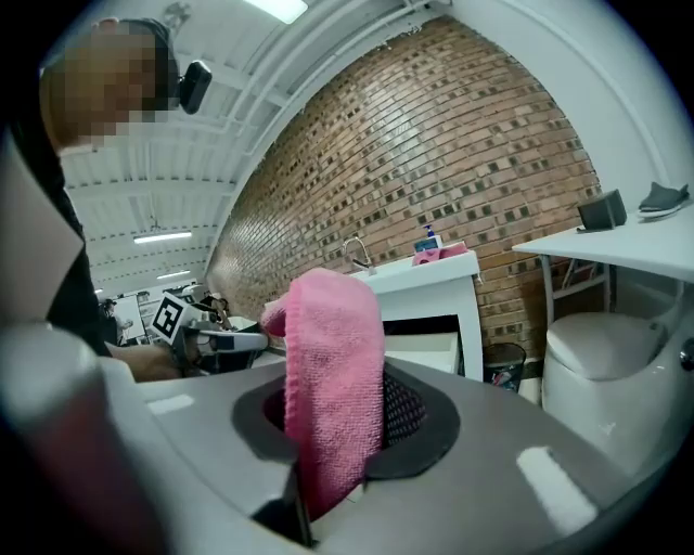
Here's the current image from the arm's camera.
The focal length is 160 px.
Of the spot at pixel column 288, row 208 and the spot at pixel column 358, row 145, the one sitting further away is the spot at pixel column 288, row 208.
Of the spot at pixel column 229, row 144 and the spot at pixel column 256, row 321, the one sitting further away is the spot at pixel column 256, row 321.
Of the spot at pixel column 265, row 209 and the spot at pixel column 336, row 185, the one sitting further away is the spot at pixel column 265, row 209.
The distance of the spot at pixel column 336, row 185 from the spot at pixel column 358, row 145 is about 0.31 metres.
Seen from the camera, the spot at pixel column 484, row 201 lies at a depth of 0.59 metres.
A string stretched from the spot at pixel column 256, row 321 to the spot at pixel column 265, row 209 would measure 1.76 metres.
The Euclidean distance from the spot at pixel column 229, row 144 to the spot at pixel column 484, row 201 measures 2.80 metres.
